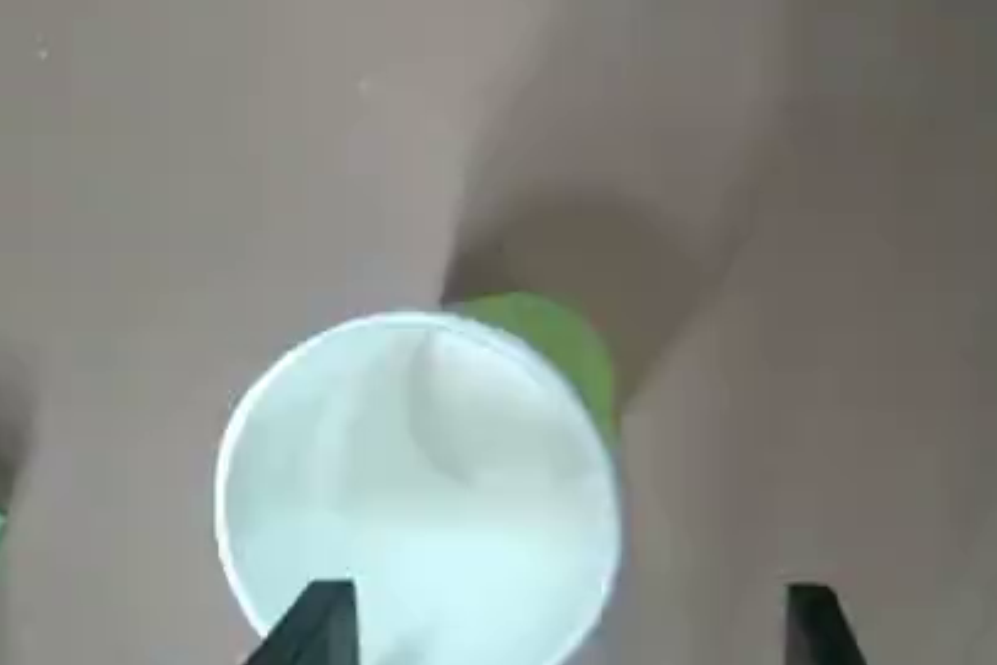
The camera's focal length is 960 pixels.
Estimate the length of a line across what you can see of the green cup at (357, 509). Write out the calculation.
Actual span ≈ 7.0 cm
Edge pixels: (214, 517), (618, 497)
Span in pixels = √((618 − 214)² + (517 − 497)²) = 404 px
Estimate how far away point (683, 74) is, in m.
0.24
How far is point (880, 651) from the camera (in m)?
0.26
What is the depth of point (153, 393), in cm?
26.6
